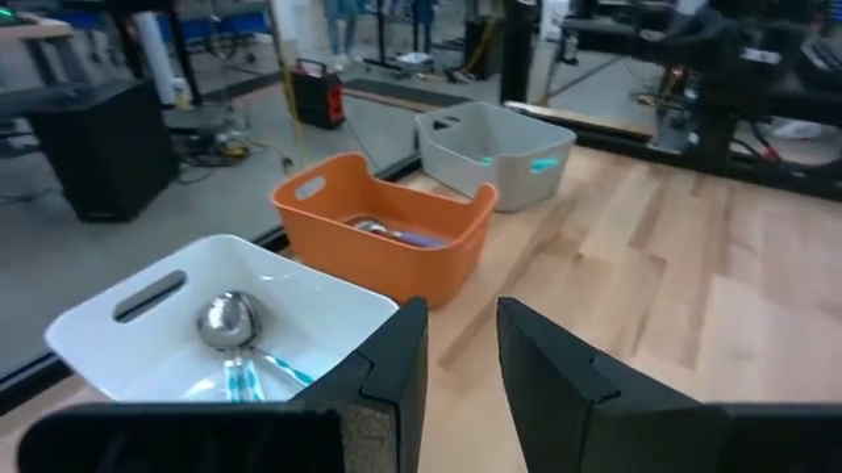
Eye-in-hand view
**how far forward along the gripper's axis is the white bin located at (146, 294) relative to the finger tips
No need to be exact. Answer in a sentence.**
Along the gripper's pointing direction, the white bin located at (146, 294) lies ahead of the fingertips by 18 cm.

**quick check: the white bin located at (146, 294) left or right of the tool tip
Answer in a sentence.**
In the photo, the white bin located at (146, 294) is found to the left of the gripper.

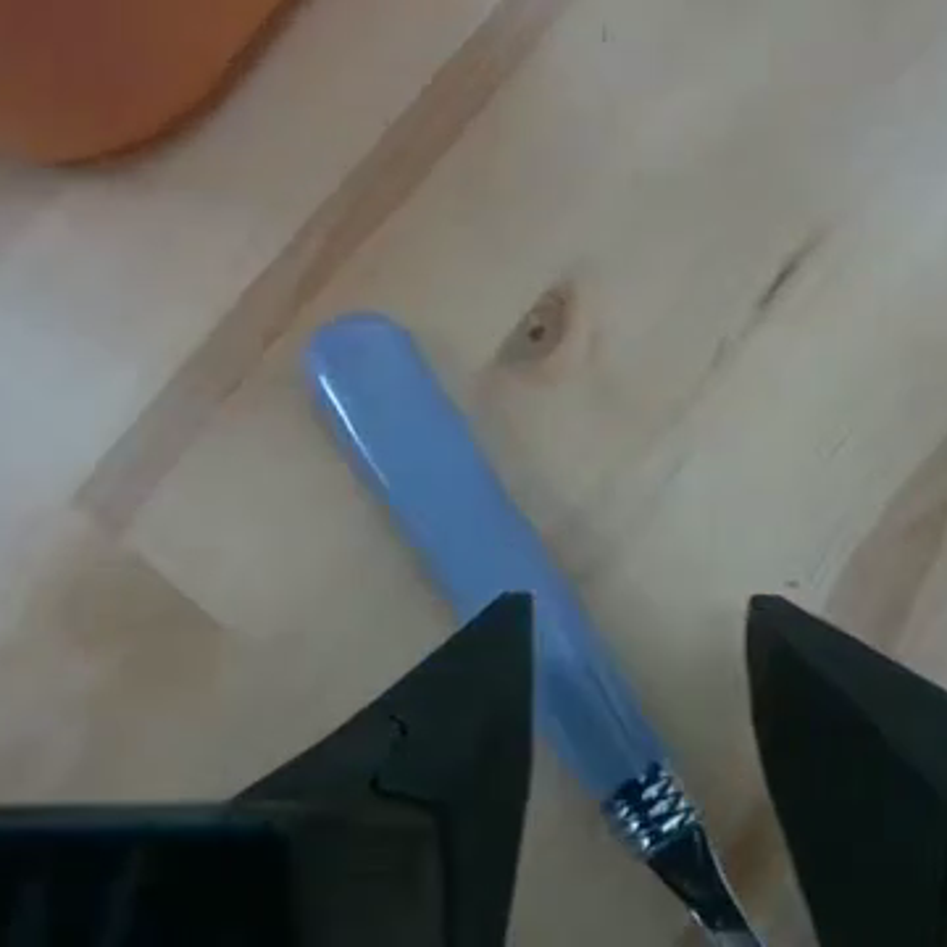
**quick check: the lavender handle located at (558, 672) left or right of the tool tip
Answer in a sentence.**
In the photo, the lavender handle located at (558, 672) is found to the left of the gripper.

